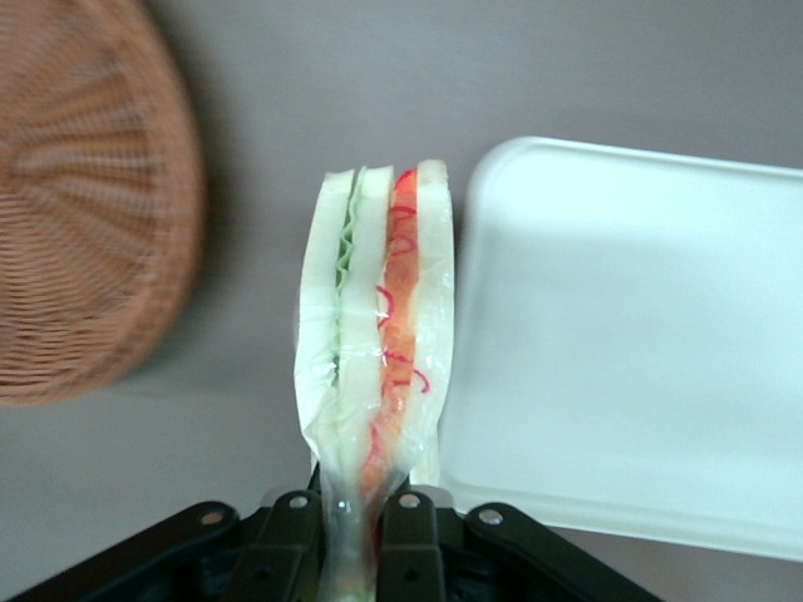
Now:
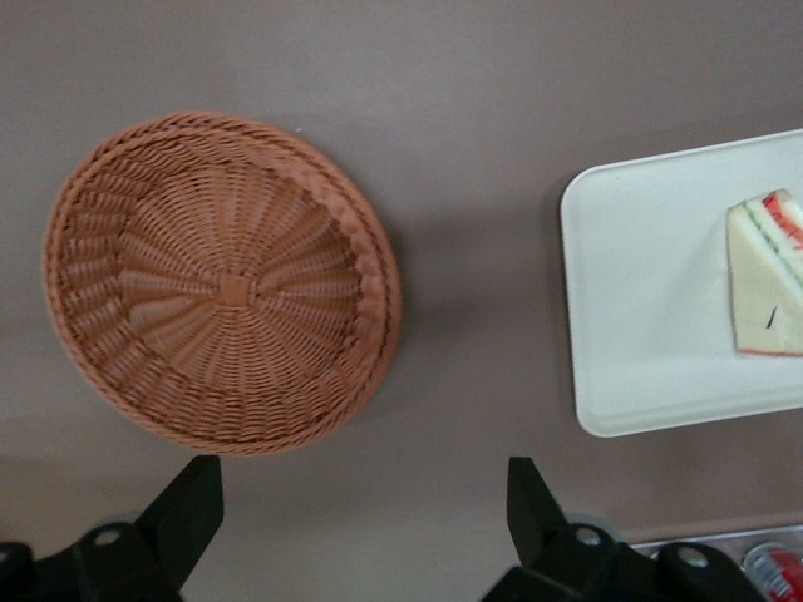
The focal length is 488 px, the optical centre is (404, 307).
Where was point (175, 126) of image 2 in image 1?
out of view
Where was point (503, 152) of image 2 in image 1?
[419, 79]
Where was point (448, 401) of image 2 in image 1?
[267, 405]
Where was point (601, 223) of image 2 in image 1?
[529, 227]
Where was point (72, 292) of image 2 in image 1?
out of view
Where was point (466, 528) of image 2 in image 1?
hidden
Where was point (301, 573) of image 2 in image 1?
[35, 566]
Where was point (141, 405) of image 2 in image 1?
out of view
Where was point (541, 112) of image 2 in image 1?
[487, 35]
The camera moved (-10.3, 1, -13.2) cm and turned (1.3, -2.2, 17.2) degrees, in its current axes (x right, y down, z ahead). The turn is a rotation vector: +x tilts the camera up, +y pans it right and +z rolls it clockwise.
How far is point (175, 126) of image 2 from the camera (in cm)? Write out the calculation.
In image 1: out of view, so can't triangulate
Depth ≈ 35.4 cm
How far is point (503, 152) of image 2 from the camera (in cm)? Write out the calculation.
In image 1: (419, 79)
Lens distortion: small
Corrected for the turn = (419, 79) rotated by (-1.3, 2.2, -17.2) degrees = (371, 95)
Shift in x = 371 − 503 = -132 px
Pixels from centre = 371 − 404 = -33 px
Depth = (focal length × move right − pixels from centre × move ahead) ÷ shift = (488 × (-10.3) − (-33) × (-13.2)) ÷ (-132) = (-5026.4 − 435.6) ÷ (-132) = -5462 ÷ (-132) = 41.4 cm
